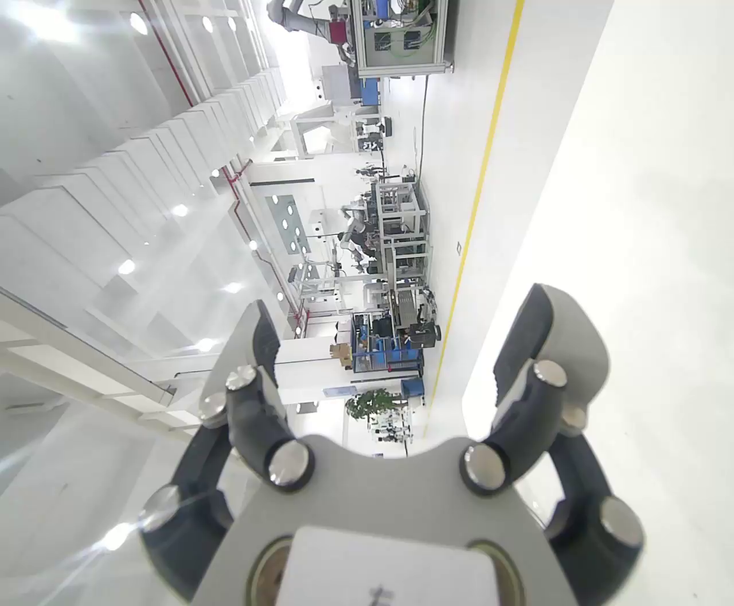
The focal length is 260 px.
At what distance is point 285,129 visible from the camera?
6138 millimetres

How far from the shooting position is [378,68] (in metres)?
2.502

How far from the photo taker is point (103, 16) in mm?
3162

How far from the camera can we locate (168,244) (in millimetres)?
3939

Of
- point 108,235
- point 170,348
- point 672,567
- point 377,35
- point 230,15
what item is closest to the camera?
point 672,567

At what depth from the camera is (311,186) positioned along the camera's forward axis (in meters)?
6.221

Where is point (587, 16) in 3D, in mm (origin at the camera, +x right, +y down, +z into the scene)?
(793, -1065, 1015)

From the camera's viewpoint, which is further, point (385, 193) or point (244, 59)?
point (244, 59)

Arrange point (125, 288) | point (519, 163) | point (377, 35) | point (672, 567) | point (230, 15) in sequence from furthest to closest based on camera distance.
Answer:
point (230, 15) > point (125, 288) > point (377, 35) > point (519, 163) > point (672, 567)

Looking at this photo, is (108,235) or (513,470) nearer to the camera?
(513,470)

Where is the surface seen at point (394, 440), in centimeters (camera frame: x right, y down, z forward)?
(13.6, 370.5, 601.0)

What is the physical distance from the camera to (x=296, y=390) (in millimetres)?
5284

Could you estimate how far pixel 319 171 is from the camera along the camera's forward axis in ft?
20.046

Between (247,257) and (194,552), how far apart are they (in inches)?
254.19

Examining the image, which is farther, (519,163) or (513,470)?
(519,163)

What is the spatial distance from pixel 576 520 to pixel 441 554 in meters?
0.042

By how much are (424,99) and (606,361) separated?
454.6 centimetres

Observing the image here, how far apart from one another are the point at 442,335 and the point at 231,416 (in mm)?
3979

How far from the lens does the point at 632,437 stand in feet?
0.763

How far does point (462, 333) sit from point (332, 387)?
145.70 inches

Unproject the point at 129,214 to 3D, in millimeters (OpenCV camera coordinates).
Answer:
(-2975, -794, 2933)

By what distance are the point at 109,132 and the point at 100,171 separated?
3.800ft

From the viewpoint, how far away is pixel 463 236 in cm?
268.1
